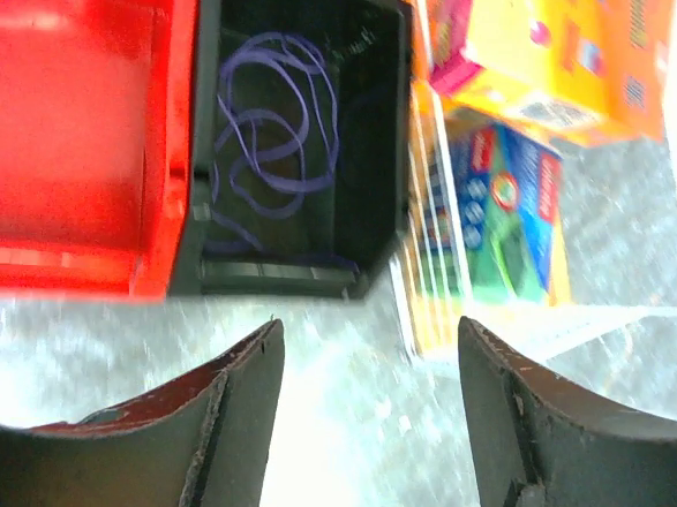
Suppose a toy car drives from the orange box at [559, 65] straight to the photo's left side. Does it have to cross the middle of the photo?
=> yes
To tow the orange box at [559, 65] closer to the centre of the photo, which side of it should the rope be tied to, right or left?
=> left
